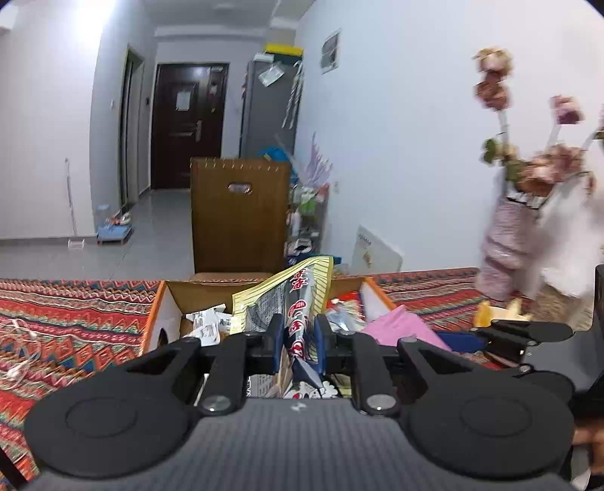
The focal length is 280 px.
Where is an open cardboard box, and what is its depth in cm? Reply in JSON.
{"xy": [161, 317], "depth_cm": 31.7}
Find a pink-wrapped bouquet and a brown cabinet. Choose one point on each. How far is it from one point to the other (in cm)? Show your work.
Pink-wrapped bouquet: at (529, 181), depth ≈ 34.8 cm
Brown cabinet: at (238, 215), depth ≈ 103.5 cm
Gap in the image plane ≈ 61.7 cm
Depth gap = 103.5 - 34.8 = 68.7 cm
Straight-line distance = sqrt(gap in the image plane^2 + depth gap^2) = sqrt(61.7^2 + 68.7^2) = 92.3 cm
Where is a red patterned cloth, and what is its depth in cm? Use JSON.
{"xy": [76, 325], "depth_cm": 32.5}
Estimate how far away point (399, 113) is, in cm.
110.5
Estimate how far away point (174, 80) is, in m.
3.40
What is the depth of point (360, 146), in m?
1.47
